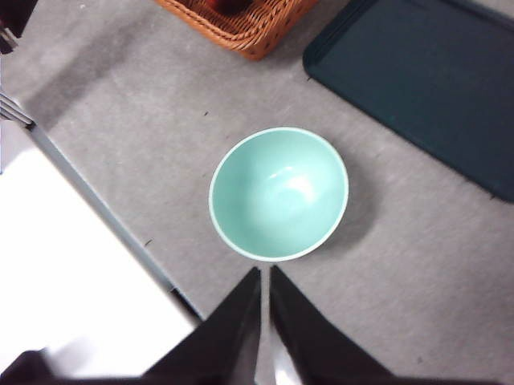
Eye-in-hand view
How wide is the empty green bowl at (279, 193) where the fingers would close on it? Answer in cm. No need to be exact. The empty green bowl at (279, 193): about 12 centimeters.
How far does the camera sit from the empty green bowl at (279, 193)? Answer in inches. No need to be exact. That's 14 inches.
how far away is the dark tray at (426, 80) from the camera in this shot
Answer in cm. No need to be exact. Approximately 36 centimeters.
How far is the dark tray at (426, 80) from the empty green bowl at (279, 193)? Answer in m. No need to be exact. Close to 0.19 meters.
